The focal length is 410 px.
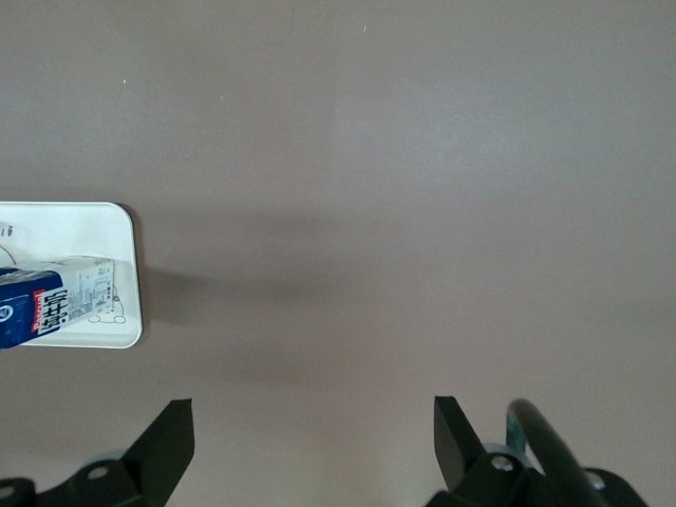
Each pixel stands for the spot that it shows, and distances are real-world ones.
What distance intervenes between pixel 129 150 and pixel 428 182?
412 mm

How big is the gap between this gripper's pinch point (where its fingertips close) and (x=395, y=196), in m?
0.417

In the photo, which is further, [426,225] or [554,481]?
[426,225]

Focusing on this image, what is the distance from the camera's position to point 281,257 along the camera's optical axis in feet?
1.894

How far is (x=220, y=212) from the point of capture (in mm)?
571

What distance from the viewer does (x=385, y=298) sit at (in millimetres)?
577

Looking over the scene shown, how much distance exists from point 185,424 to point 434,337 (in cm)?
48.4

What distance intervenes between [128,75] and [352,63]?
30.0 cm

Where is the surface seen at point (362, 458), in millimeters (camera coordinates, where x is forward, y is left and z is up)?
(634, -35, -318)

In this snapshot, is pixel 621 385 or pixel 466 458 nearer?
pixel 466 458

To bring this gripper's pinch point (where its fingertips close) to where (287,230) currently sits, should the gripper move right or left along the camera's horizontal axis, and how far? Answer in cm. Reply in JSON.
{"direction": "left", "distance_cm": 6.2}

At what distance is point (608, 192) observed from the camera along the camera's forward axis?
52.4 cm

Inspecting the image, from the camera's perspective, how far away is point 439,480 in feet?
2.068

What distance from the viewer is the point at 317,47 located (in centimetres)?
51.7

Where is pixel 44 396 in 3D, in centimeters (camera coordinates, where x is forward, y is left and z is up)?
(65.7, 48.0, -23.0)

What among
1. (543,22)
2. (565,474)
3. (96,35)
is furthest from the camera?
(96,35)

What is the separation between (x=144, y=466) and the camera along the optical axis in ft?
0.373

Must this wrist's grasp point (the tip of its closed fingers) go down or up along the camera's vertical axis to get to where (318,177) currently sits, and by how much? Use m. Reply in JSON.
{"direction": "up", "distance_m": 0.164}

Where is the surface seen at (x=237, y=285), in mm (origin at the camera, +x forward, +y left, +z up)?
(591, 149, -44)

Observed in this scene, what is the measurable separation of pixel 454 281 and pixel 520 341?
0.129 m

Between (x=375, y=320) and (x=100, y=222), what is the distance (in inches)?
16.39

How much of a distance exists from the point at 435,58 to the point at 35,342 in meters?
0.720

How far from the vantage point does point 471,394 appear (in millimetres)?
596

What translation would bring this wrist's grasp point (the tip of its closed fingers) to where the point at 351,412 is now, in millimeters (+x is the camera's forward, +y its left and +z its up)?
(454, -27, -179)

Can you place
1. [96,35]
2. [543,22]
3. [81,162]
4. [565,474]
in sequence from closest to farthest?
[565,474]
[543,22]
[96,35]
[81,162]

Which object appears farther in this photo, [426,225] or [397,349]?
[397,349]

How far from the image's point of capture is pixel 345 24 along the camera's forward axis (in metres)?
0.509
